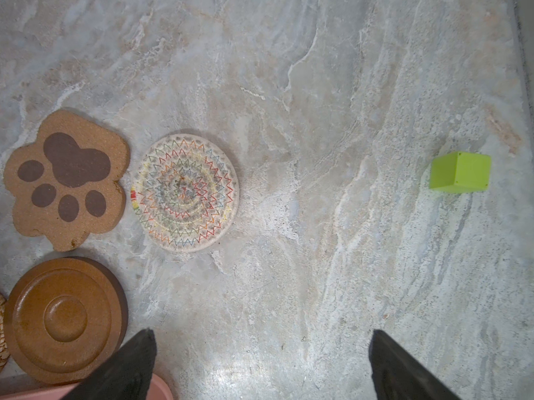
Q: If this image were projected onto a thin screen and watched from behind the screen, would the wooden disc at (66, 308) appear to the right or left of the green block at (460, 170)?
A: Right.
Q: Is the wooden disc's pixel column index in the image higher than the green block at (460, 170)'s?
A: No.
